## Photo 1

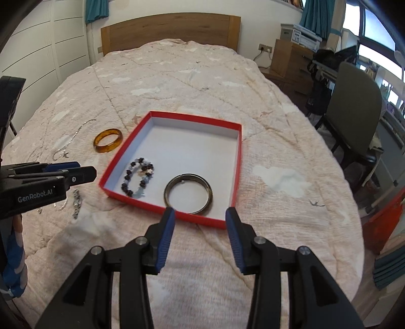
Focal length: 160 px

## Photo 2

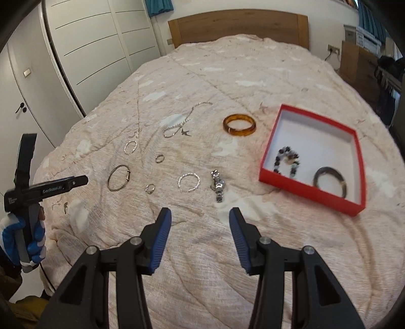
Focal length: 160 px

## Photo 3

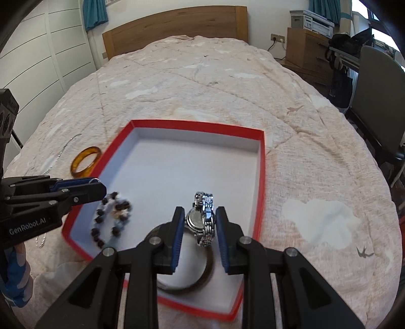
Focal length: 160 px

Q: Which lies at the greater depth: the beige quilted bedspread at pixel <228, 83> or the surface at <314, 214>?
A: the beige quilted bedspread at pixel <228, 83>
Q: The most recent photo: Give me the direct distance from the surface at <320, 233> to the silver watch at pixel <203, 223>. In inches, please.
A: 5.0 inches
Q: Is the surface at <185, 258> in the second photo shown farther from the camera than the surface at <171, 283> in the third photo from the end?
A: yep
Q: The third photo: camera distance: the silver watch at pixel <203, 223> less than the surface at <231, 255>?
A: nope
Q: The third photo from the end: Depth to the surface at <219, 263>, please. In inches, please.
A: 6.9 inches
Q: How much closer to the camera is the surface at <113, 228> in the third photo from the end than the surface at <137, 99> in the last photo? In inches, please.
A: 7.8 inches
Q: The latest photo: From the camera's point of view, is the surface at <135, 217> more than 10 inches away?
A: nope
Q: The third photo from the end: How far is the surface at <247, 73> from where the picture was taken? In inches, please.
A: 26.3 inches
